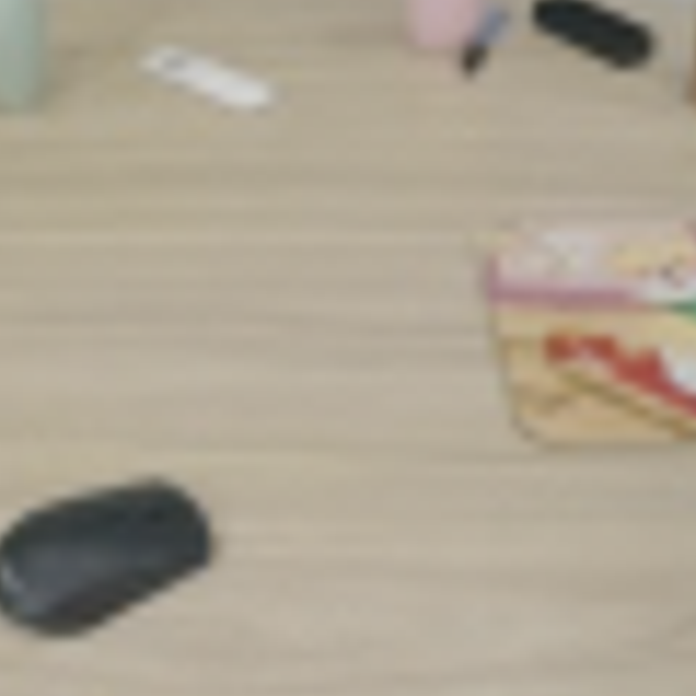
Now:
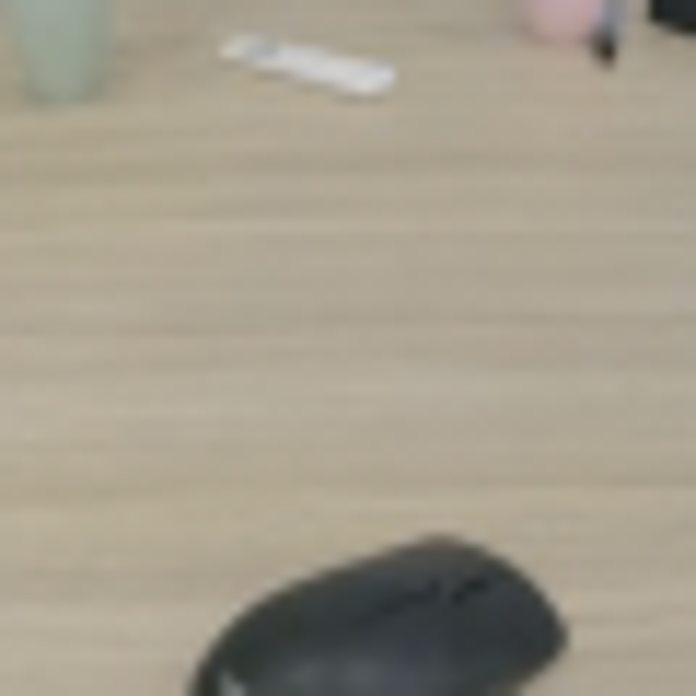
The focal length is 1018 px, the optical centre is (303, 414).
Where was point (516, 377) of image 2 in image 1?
[261, 368]
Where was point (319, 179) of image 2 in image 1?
[182, 194]
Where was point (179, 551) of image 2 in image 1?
[10, 478]
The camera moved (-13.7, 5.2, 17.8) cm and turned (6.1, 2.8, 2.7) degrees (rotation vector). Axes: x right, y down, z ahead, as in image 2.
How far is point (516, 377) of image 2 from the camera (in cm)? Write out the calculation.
Match in image 1: (261, 368)
Lens distortion: small
With the camera's turn undone = (261, 368) rotated by (-6.1, -2.8, -2.7) degrees = (211, 480)
Disparity in x = 211 - 516 = -305 px
Pixels from centre = 211 - 303 = -92 px
Depth = (focal length * move right - pixels from centre * move ahead) / disparity = (1018 * (-13.7) - (-92) * 17.8) / (-305) = (-13946.6 - (-1637.6)) / (-305) = -12309 / (-305) = 40.4 cm
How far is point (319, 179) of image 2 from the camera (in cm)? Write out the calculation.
Match in image 1: (182, 194)
Lens distortion: small
With the camera's turn undone = (182, 194) rotated by (-6.1, -2.8, -2.7) degrees = (126, 311)
Disparity in x = 126 - 319 = -193 px
Pixels from centre = 126 - 303 = -177 px
Depth = (focal length * move right - pixels from centre * move ahead) / disparity = (1018 * (-13.7) - (-177) * 17.8) / (-193) = (-13946.6 - (-3150.6)) / (-193) = -10796 / (-193) = 55.9 cm
